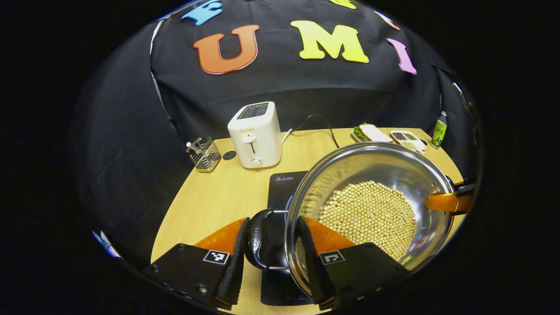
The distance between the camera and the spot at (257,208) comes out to 28.7 cm.
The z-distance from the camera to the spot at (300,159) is 42.1 cm.
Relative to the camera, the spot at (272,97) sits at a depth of 52.9 cm.
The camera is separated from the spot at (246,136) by 33.0 cm.
